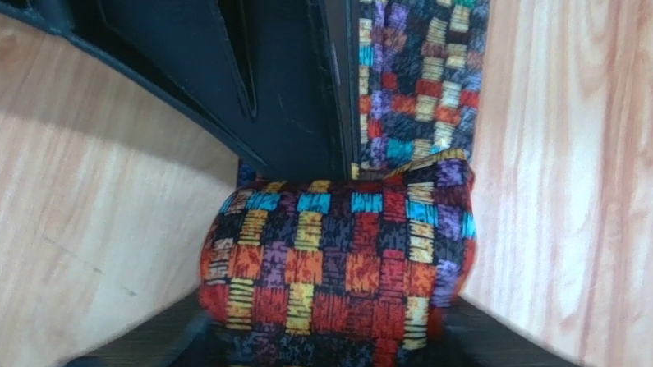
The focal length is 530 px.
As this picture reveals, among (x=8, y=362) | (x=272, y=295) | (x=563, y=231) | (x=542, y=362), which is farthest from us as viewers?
(x=563, y=231)

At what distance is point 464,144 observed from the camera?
15.6 centimetres

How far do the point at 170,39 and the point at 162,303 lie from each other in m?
0.074

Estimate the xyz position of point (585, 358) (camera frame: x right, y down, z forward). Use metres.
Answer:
(0.077, 0.052, 0.156)

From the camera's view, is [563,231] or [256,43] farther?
[563,231]

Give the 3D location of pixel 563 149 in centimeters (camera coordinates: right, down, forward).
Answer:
(7.7, -1.1, 17.2)

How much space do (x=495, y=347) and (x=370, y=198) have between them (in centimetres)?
4.1

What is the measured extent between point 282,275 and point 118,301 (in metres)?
0.071

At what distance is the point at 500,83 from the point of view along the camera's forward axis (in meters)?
0.176

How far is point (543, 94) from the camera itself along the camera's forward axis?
0.176m

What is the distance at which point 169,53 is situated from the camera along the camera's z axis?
0.124 meters

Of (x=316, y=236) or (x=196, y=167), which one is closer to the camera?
(x=316, y=236)

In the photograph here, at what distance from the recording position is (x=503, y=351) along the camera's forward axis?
0.082 m

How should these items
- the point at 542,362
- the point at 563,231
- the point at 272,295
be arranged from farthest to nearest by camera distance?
the point at 563,231
the point at 272,295
the point at 542,362

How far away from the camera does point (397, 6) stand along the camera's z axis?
15.6 cm

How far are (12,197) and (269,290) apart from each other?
0.098 metres

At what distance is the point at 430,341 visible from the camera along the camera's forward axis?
102 millimetres

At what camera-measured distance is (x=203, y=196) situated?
0.160 m

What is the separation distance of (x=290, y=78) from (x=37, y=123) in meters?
0.089

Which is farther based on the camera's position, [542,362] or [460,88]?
[460,88]

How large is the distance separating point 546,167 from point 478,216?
0.028 metres

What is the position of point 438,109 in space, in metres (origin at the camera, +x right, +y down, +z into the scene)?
(0.032, -0.021, 0.153)

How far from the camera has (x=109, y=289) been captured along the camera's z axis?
15.1 cm
